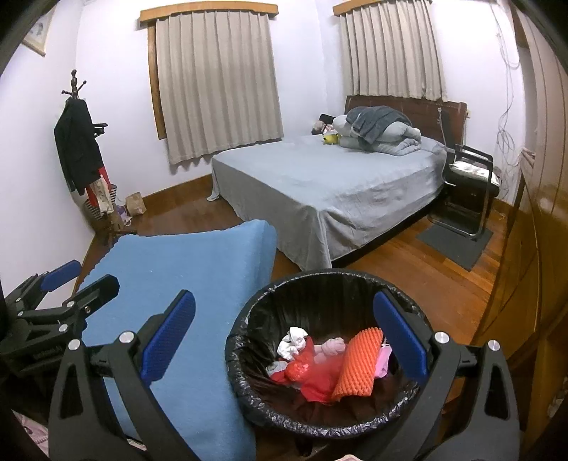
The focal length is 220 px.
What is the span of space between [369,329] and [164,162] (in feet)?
8.822

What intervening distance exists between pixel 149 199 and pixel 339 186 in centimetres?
233.7

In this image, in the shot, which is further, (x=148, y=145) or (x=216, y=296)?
(x=148, y=145)

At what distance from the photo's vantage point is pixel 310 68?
102.20 inches

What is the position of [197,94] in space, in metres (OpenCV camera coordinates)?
(-1.029, -1.616, 2.030)

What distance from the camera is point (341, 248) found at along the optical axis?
1.054 m

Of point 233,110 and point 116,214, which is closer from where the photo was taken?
point 116,214

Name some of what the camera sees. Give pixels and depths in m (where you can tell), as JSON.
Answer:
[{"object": "black liner", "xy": [248, 340], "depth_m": 0.326}, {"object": "black chair", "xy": [468, 180], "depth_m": 1.091}, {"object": "orange foam sleeve", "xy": [359, 361], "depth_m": 0.320}, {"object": "pink scrap", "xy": [382, 359], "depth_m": 0.316}, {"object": "grey sheet", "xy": [326, 184], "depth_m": 1.021}, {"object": "coat stand", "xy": [74, 84]}]

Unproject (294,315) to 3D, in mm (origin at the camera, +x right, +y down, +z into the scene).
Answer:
(20, 182, 451)

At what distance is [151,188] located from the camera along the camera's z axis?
7.513 ft

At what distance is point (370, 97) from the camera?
2.309 m

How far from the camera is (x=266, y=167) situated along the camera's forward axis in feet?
4.635

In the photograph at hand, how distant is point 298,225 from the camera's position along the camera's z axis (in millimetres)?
1033

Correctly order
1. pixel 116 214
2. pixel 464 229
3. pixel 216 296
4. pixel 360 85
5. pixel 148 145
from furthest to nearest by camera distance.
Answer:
1. pixel 360 85
2. pixel 148 145
3. pixel 116 214
4. pixel 464 229
5. pixel 216 296

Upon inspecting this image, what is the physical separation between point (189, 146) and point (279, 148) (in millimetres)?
1135

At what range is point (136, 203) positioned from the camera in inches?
83.76

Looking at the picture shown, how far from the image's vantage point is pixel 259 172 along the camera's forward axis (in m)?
1.380

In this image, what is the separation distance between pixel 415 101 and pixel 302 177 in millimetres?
1958
